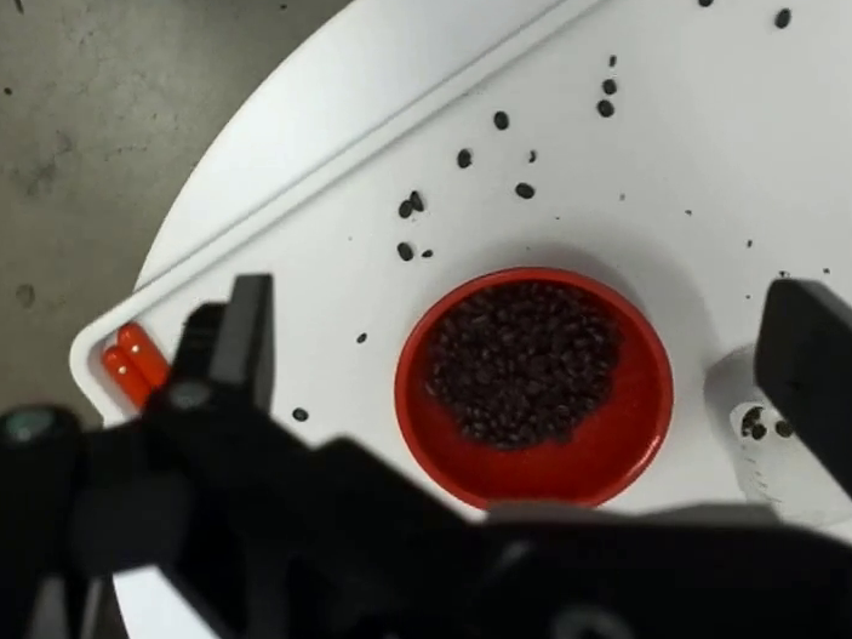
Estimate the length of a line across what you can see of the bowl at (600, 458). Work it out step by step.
Real size ~ 16.8 cm
Edge pixels: (394, 390), (671, 384)
Apparent size = sqrt((671 - 394)**2 + (390 - 384)**2) = 277 px
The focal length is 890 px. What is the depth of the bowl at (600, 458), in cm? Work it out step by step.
Depth = focal length * real size / apparent size = 890 * 16.8 / 277 = 54.0 cm
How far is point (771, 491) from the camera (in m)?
0.596
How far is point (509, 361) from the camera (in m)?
0.575
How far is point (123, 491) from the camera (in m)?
0.111
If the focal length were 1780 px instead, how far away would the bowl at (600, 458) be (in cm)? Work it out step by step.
Depth = focal length * real size / apparent size = 1780 * 16.8 / 277 = 108.0 cm
